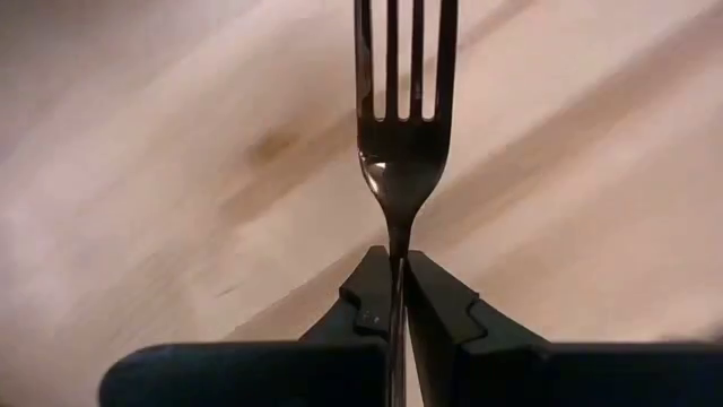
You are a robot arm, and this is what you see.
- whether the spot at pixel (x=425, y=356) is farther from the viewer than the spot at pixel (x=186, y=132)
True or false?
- false
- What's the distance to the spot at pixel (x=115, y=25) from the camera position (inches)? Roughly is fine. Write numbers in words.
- five inches
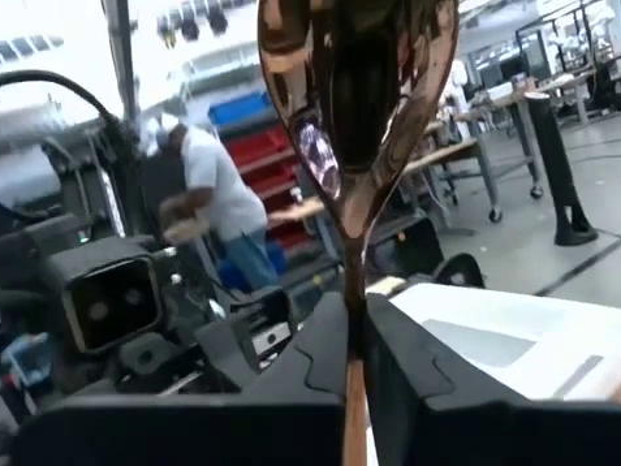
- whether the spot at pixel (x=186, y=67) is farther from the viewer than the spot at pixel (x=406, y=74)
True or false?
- true
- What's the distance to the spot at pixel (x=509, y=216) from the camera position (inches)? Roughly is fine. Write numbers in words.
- one hundred forty-three inches
